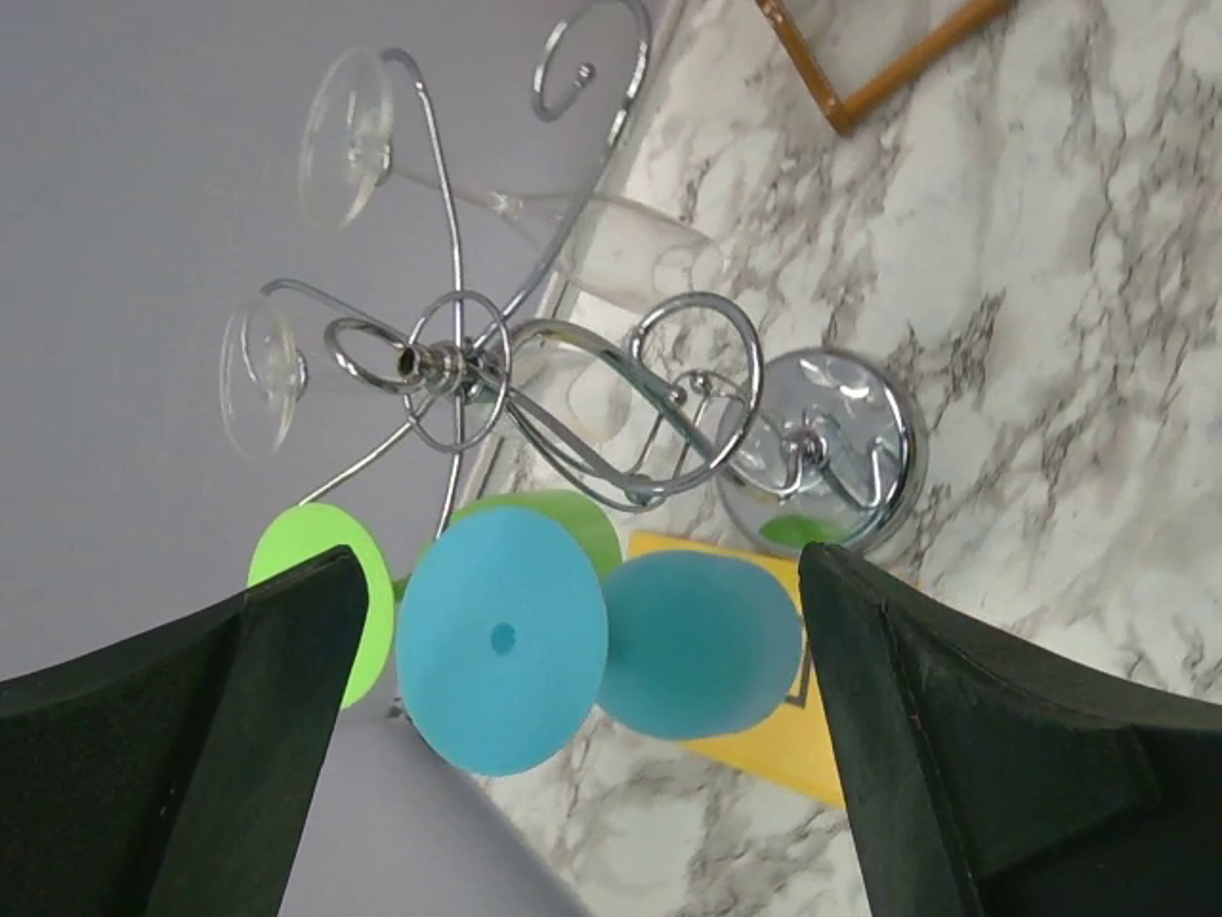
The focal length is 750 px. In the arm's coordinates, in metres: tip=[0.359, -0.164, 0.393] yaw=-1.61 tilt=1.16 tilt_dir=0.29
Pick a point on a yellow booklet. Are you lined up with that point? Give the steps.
Yellow booklet: pixel (787, 749)
Going straight down, the gripper lands at: (984, 583)
Offset right in the picture ≈ -0.129 m
Offset up in the picture ≈ -0.107 m
Picture right, in the arm's axes = (cos(yaw), sin(yaw)) = (cos(-1.61), sin(-1.61)) = (-0.039, -0.999)
Picture up, in the arm's axes = (-sin(yaw), cos(yaw)) = (0.999, -0.039)
Move = offset right × picture right + offset up × picture up = -0.129 × (-0.039, -0.999) + (-0.107) × (0.999, -0.039) = (-0.102, 0.133) m
Target = tip + move = (0.359, -0.164) + (-0.102, 0.133) = (0.257, -0.031) m
Length of the move = √((-0.102)² + 0.133²) = 0.168 m
Lined up (within 0.02 m)? 0.168 ≥ 0.02, so no
